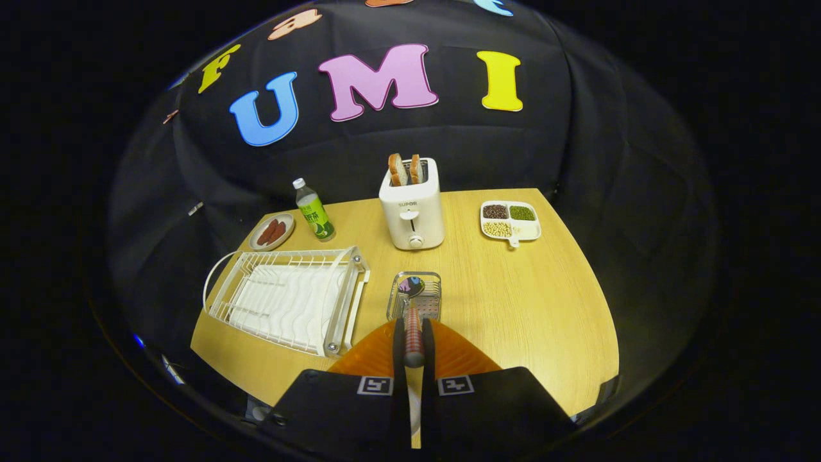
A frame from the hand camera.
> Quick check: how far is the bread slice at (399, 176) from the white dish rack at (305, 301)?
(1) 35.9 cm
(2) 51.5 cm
(1) 35.9 cm
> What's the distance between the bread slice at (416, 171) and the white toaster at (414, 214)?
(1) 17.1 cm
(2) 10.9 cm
(2) 10.9 cm
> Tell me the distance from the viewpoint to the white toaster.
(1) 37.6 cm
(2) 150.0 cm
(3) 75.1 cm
(1) 37.6 cm
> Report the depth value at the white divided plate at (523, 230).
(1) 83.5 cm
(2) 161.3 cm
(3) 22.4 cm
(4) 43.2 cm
(4) 43.2 cm
